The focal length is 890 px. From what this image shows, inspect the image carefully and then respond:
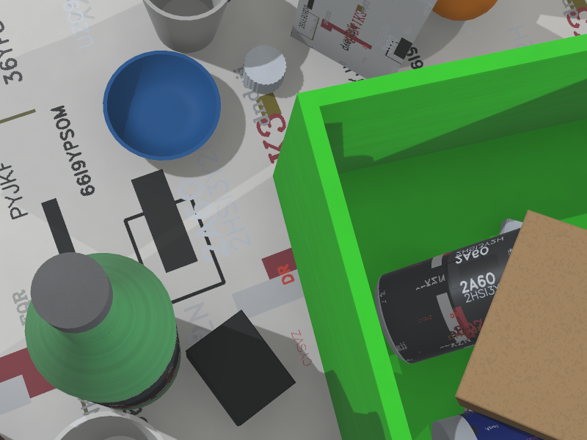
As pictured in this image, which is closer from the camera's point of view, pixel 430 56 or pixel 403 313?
pixel 403 313

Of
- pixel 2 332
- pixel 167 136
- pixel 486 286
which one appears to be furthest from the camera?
pixel 167 136

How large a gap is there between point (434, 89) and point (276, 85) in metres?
0.179

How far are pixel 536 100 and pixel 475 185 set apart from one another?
0.093 m

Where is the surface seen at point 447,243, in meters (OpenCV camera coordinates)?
(0.118, 0.018, 0.679)

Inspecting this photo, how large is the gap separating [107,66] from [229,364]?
0.841 feet

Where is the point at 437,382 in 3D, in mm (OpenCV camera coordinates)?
(106, 120, 653)

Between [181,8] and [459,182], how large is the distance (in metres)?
0.258

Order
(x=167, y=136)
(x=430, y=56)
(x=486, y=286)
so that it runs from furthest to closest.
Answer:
(x=430, y=56) → (x=167, y=136) → (x=486, y=286)

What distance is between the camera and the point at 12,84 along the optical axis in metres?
0.674

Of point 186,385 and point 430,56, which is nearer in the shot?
point 186,385

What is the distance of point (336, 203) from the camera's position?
502 millimetres

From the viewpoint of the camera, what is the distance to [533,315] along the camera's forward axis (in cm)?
47.6

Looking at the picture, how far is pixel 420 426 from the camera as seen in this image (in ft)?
2.113

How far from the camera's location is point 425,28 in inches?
28.45

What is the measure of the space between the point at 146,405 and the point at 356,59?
0.996 ft

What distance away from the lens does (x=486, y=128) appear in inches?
26.17

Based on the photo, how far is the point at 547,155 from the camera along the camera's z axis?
0.705 m

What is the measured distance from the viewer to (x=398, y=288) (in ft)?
1.982

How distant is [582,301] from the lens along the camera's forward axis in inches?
18.59

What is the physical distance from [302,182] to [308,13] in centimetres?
16.2

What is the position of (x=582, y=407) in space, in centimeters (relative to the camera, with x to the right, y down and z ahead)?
(14.9, 9.7, 45.8)
